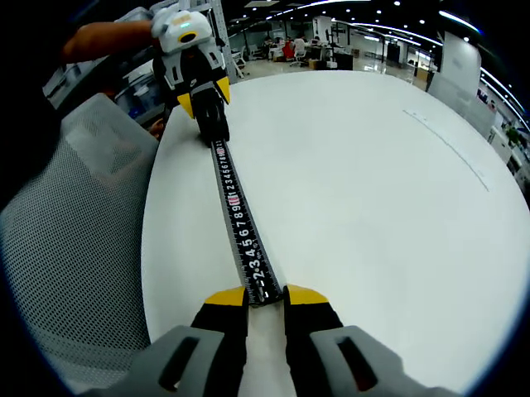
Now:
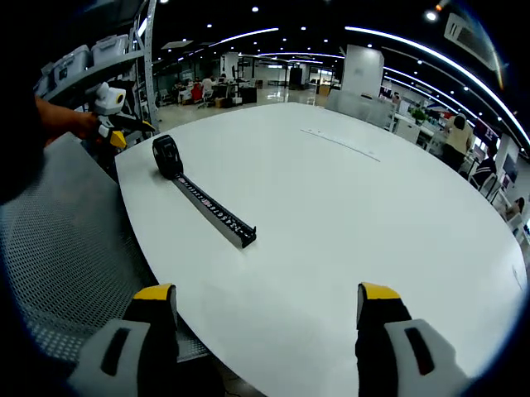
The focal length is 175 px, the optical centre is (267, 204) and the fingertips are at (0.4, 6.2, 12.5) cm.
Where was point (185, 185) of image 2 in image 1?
[219, 161]
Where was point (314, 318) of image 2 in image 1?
out of view
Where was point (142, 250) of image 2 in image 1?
[141, 241]
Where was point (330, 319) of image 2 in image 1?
out of view
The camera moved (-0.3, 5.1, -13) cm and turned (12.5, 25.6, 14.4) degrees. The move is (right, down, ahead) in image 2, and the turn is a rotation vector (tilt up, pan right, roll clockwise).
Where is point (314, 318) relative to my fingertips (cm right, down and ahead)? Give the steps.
Match in image 1: out of view, so can't triangulate
Depth ≈ 15.3 cm
Right of the camera ≈ 4.9 cm
Down from the camera ≈ 12.1 cm
From the fingertips = (right, down, depth) - fingertips = (4.9, 12.1, 15.3) - (0.4, 6.2, 12.5) = (4.5, 5.9, 2.8) cm
Between the fingers? no
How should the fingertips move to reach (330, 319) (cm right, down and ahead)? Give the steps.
Match in image 1: out of view, so can't triangulate
Depth ≈ 15.0 cm
Right of the camera ≈ 6.8 cm
Down from the camera ≈ 12.5 cm
From the fingertips = (right, down, depth) - fingertips = (6.8, 12.5, 15.0) - (0.4, 6.2, 12.5) = (6.4, 6.3, 2.5) cm
Between the fingers? no
